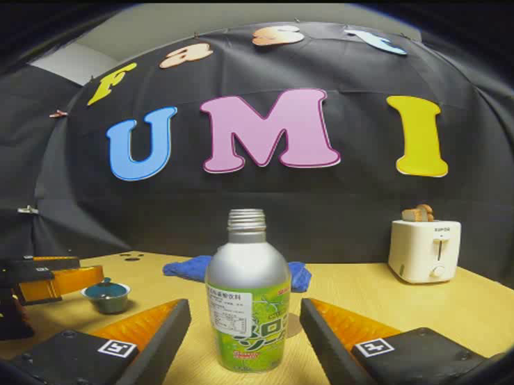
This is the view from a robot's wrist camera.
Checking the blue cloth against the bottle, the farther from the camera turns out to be the blue cloth.
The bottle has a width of 6.1 centimeters.
